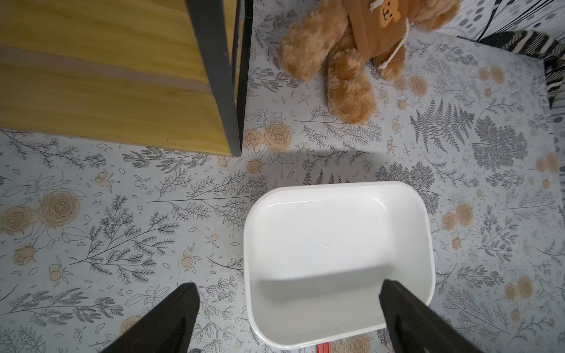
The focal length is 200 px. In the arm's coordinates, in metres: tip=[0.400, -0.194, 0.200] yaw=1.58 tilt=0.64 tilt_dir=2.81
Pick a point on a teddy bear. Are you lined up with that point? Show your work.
Teddy bear: pixel (350, 31)
Where the gripper would land if lowered straight down: (251, 233)
Gap right in the image ≈ 0.122 m
Gap up in the image ≈ 0.254 m
Image right, in the arm's axes = (cos(yaw), sin(yaw)) = (cos(1.58), sin(1.58)) = (-0.009, 1.000)
Image up, in the arm's axes = (-sin(yaw), cos(yaw)) = (-1.000, -0.009)
Move = gap right · image right + gap up · image up = 0.122 · (-0.009, 1.000) + 0.254 · (-1.000, -0.009) = (-0.255, 0.120) m
New position = tip + move = (0.400, -0.194) + (-0.255, 0.120) = (0.145, -0.074) m
Distance to move = √((-0.255)² + 0.120²) = 0.282 m
Lined up (within 0.02 m)? 0.282 ≥ 0.02, so no
